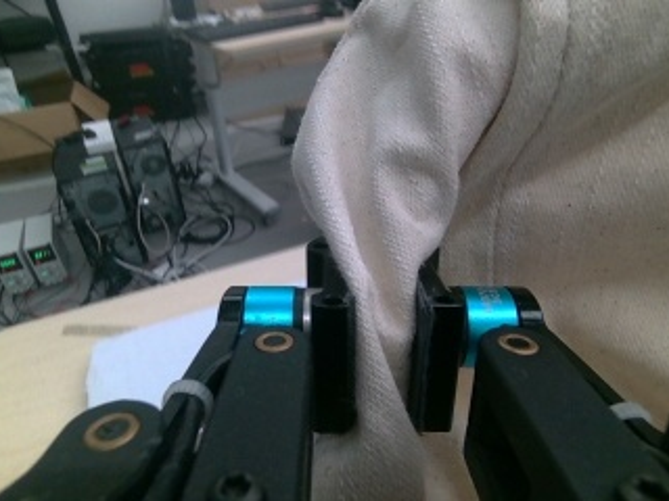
From where this photo was taken, how far away is point x=208, y=157? approx. 2.17 meters
camera to point x=1, y=420 distance pls approx. 0.33 meters
Is it the case that point x=243, y=124 is closer to the camera than point x=283, y=61? no
I need the actual distance from point x=283, y=61 to point x=49, y=82, not the on-screen one. approx. 1.21 meters
What depth does the camera see point x=310, y=26 at? approx. 1.43 meters
Let me know the depth of point x=49, y=82. approx. 2.18 meters
